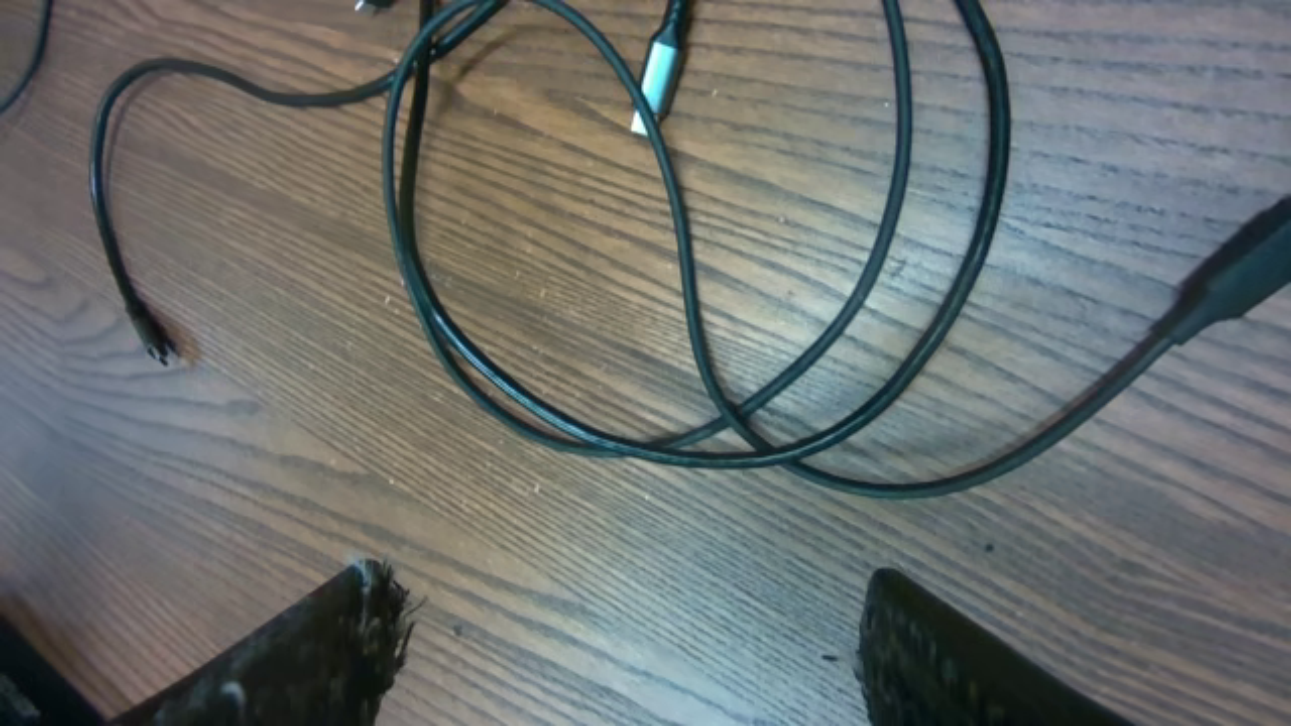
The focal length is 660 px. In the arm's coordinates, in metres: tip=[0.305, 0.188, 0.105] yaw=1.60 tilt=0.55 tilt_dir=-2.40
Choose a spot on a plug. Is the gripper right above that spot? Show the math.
Plug: pixel (1243, 273)
Where the gripper would land: (776, 472)
Offset right in the image ≈ 0.110 m
Offset up in the image ≈ 0.056 m
Image right, in the arm's axes = (cos(yaw), sin(yaw)) = (cos(1.60), sin(1.60)) = (-0.029, 1.000)
Image up, in the arm's axes = (-sin(yaw), cos(yaw)) = (-1.000, -0.029)
Move = offset right × image right + offset up × image up = 0.110 × (-0.029, 1.000) + 0.056 × (-1.000, -0.029) = (-0.059, 0.108) m
New position = tip + move = (0.305, 0.188) + (-0.059, 0.108) = (0.246, 0.296) m
Length of the move = √((-0.059)² + 0.108²) = 0.123 m
Lined up (within 0.02 m)? 0.123 ≥ 0.02, so no
